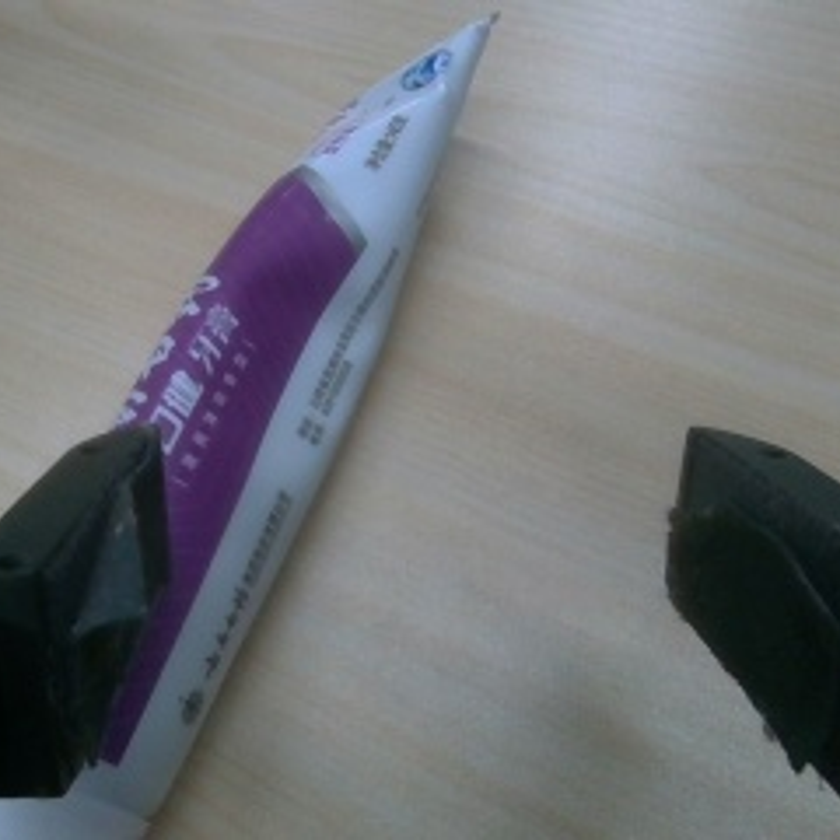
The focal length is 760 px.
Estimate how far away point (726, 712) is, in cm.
12.2
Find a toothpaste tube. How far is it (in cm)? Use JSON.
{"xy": [250, 386], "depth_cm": 12.8}
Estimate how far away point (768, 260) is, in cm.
17.2
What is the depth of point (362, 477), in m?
0.147
